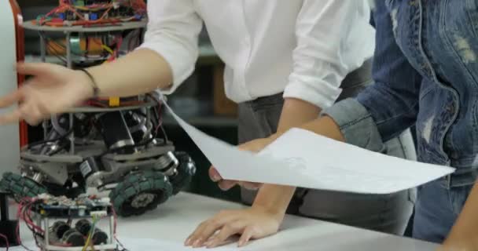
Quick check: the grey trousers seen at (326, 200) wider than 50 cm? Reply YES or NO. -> NO.
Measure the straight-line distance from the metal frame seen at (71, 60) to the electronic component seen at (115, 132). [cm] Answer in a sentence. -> From the metal frame seen at (71, 60) to the electronic component seen at (115, 132) it is 14 cm.
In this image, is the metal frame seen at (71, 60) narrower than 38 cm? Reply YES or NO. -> YES.
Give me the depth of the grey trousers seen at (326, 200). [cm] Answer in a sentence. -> Relative to the camera, the grey trousers seen at (326, 200) sits at a depth of 202 cm.
